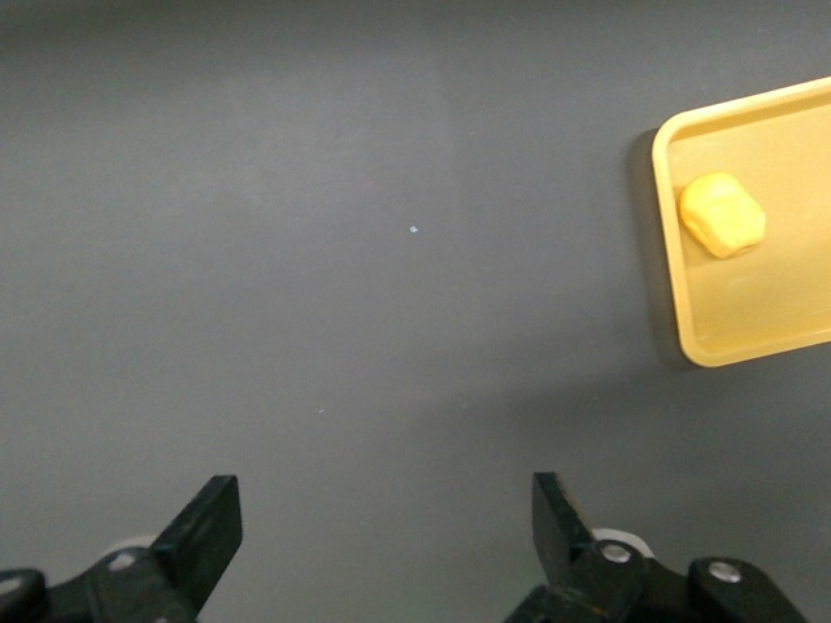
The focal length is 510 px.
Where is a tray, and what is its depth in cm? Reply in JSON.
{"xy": [675, 258], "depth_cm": 51.3}
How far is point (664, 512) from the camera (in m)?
0.59
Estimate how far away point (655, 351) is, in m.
0.56
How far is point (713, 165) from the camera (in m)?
0.52
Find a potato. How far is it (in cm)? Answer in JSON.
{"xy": [722, 214], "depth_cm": 49.0}
